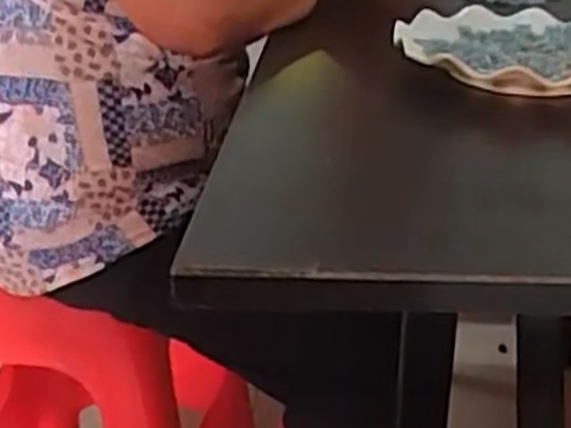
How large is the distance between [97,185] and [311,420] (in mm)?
325

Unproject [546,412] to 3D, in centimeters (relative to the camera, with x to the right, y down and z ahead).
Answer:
(16.5, 12.6, 56.6)

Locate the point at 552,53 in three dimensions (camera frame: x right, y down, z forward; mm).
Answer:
(196, -118, 666)

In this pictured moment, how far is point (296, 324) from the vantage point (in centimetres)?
82.2

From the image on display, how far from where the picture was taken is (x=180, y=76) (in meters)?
0.843

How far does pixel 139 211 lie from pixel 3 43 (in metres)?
0.173

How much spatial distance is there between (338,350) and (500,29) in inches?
12.67

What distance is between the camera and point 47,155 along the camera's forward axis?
0.811 meters

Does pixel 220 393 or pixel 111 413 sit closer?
pixel 111 413

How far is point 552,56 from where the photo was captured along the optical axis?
66.3 cm

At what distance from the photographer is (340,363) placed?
853 millimetres

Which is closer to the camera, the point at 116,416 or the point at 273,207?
the point at 273,207

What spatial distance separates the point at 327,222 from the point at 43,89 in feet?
0.931

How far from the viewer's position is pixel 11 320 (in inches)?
36.01

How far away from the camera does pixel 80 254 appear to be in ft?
2.736

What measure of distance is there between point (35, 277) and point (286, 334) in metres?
0.230

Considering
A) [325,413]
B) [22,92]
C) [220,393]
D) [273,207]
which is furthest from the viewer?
[220,393]

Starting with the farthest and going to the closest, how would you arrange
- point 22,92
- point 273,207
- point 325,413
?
point 325,413
point 22,92
point 273,207

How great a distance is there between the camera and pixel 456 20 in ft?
2.332

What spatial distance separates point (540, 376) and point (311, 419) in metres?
0.418

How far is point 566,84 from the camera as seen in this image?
22.89 inches

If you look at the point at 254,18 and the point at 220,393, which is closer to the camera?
the point at 254,18

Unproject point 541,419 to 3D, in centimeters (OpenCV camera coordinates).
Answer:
(16.3, 13.1, 56.8)
